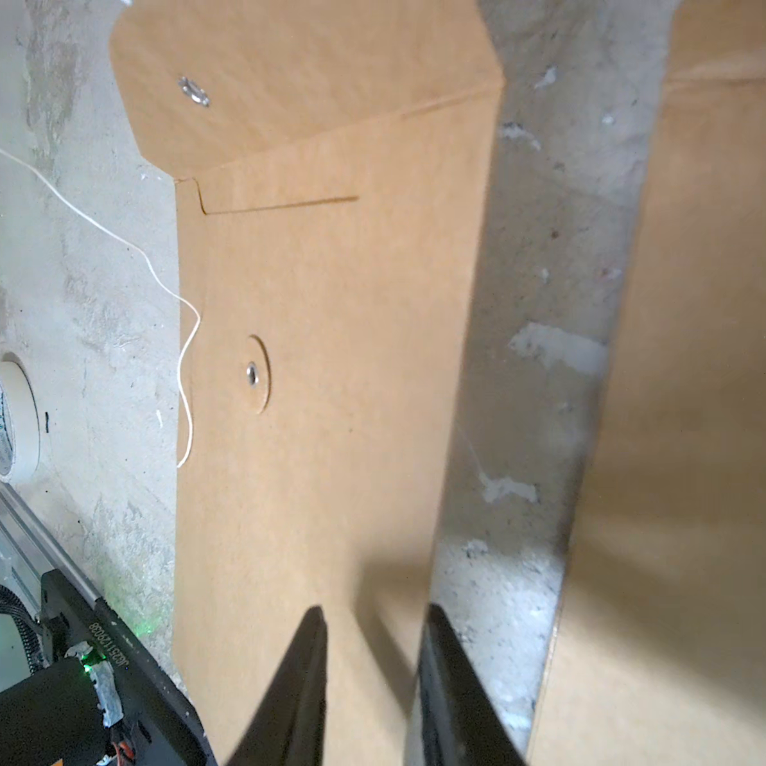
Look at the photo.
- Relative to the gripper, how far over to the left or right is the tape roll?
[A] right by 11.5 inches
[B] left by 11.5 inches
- [B]
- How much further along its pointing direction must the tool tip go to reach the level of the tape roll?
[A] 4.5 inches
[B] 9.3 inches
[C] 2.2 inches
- [B]
